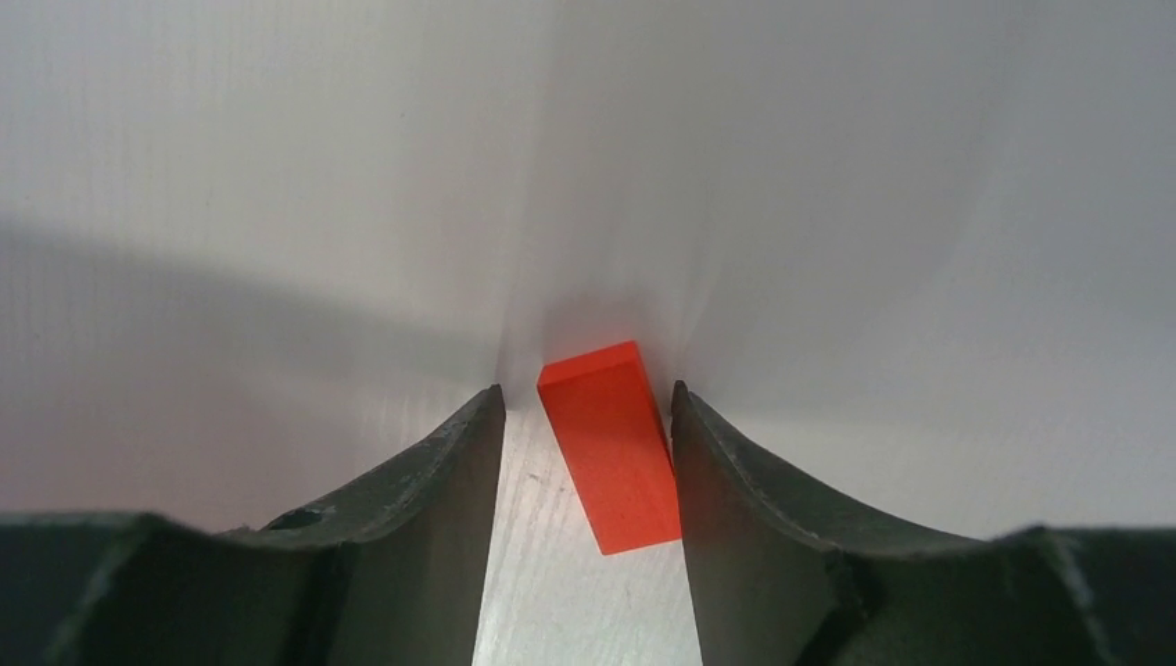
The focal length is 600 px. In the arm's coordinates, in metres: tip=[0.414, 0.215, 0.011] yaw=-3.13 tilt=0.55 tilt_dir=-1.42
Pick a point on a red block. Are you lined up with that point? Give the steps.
Red block: pixel (594, 387)
Where the gripper would land: (586, 400)
Offset right in the image ≈ 0.002 m
Offset up in the image ≈ 0.008 m
Image right, in the arm's axes = (cos(yaw), sin(yaw)) = (cos(-3.13), sin(-3.13)) = (-1.000, -0.012)
Image up, in the arm's axes = (-sin(yaw), cos(yaw)) = (0.012, -1.000)
Move = offset right × image right + offset up × image up = 0.002 × (-1.000, -0.012) + 0.008 × (0.012, -1.000) = (-0.002, -0.008) m
Target = tip + move = (0.414, 0.215) + (-0.002, -0.008) = (0.412, 0.207) m
Distance to move = √((-0.002)² + (-0.008)²) = 0.008 m
Lined up (within 0.02 m)? 0.008 < 0.02, so yes
